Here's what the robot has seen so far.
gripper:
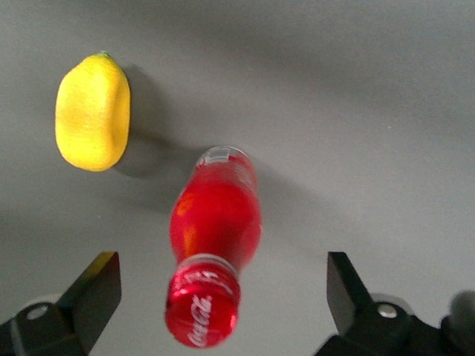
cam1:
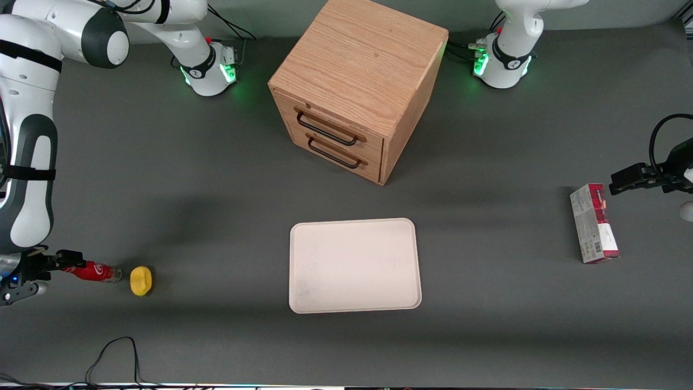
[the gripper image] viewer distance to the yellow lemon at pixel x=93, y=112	24 cm
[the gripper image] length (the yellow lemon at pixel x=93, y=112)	8 cm
